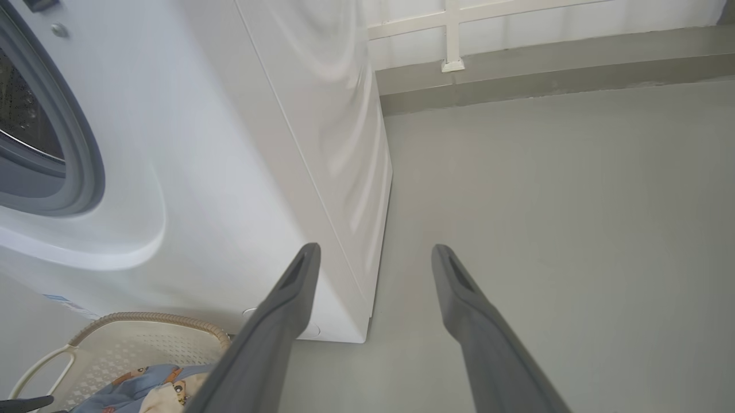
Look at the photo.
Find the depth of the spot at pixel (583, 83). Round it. 32 inches
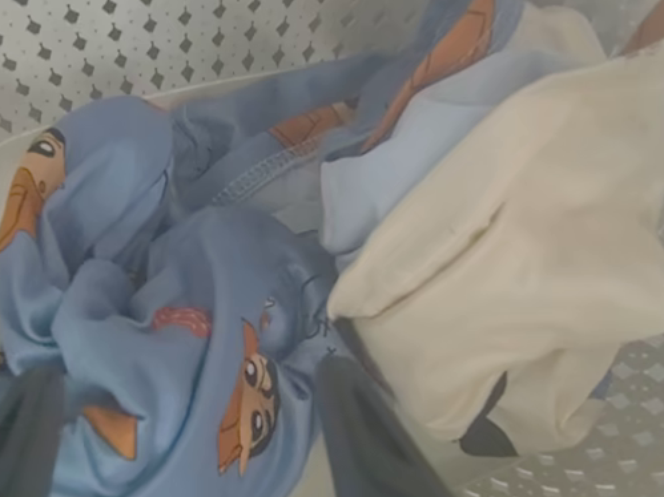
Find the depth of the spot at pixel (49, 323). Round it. 6 inches
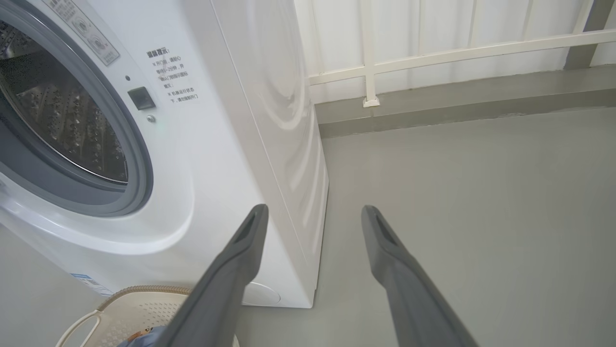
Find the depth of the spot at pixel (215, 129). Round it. 10 inches
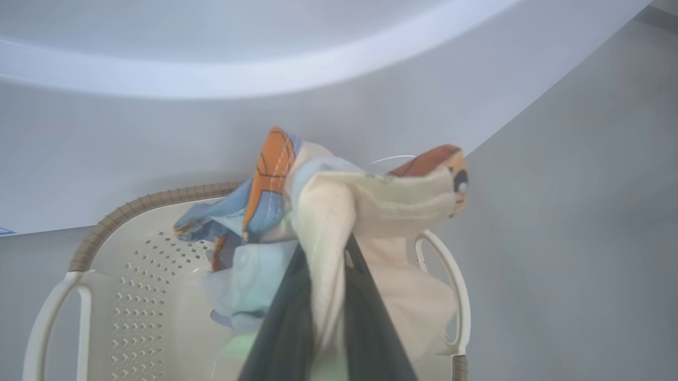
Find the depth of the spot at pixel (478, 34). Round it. 7 inches
